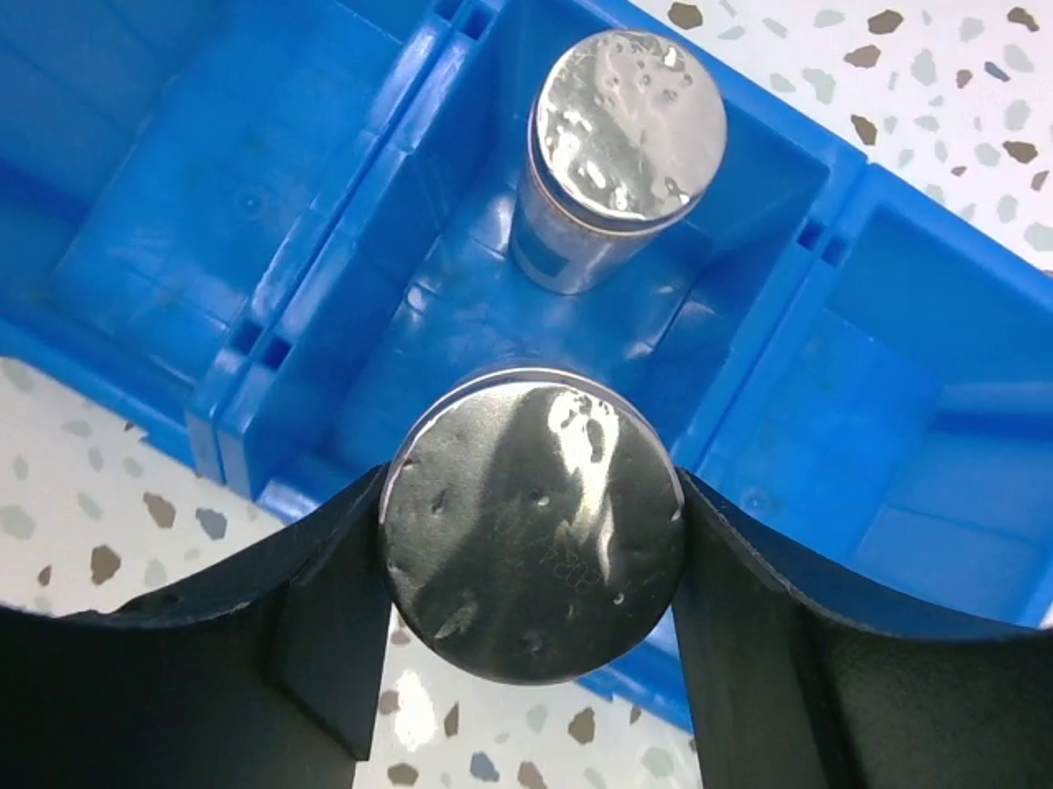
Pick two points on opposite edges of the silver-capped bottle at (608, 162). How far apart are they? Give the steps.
True size ≈ 5.5 cm
Edges: (526, 149), (711, 180)
Size in the image = √((711 − 526)² + (180 − 149)²) = 188 px
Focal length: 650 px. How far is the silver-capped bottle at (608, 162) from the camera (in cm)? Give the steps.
Distance from the camera = focal length × true size / size in the image = 650 × 5.5 / 188 = 19.0 cm
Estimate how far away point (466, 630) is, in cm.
11.8
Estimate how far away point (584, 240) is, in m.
0.214
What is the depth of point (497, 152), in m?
0.327
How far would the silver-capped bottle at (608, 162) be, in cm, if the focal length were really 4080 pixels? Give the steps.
Distance from the camera = focal length × true size / size in the image = 4080 × 5.5 / 188 = 119.4 cm
